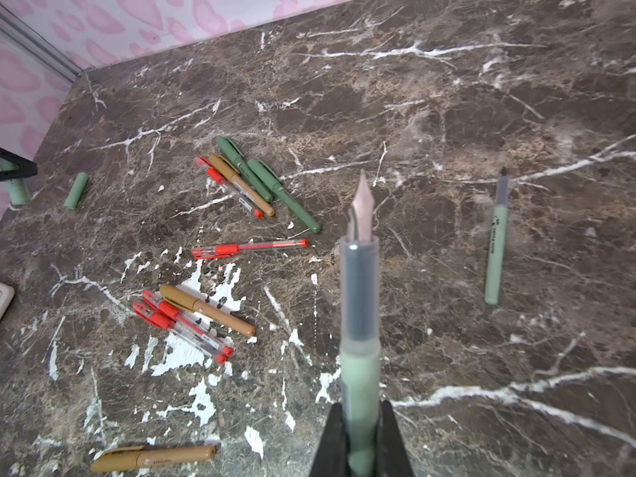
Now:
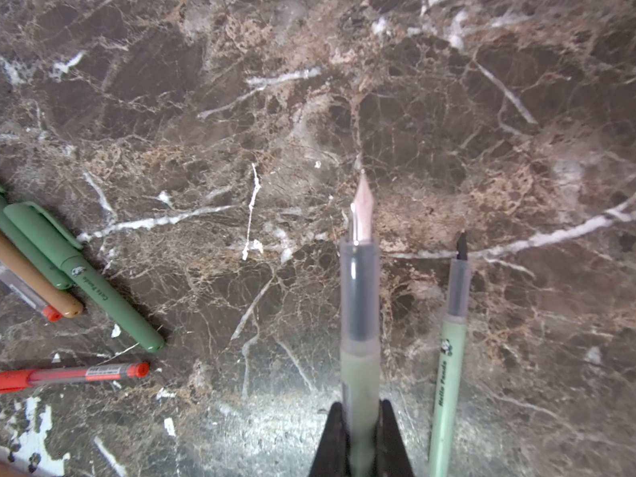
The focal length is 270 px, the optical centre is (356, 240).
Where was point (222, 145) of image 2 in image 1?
[367, 133]
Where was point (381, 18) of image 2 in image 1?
[458, 78]
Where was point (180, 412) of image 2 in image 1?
[322, 270]
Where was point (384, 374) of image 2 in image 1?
[455, 245]
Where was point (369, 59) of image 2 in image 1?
[451, 94]
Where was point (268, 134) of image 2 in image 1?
[394, 128]
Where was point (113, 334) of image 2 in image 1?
[289, 227]
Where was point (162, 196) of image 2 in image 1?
[330, 157]
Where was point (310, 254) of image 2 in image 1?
[412, 183]
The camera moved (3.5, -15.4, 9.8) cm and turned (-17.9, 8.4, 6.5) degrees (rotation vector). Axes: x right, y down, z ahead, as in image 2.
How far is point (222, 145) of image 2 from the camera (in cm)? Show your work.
Match in image 1: (367, 133)
Lens distortion: small, but non-square pixels can throw off triangulation
Depth by eye ≈ 17.0 cm
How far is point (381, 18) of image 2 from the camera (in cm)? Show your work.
Match in image 1: (458, 78)
Lens distortion: small, but non-square pixels can throw off triangulation
Depth by eye ≈ 15.6 cm
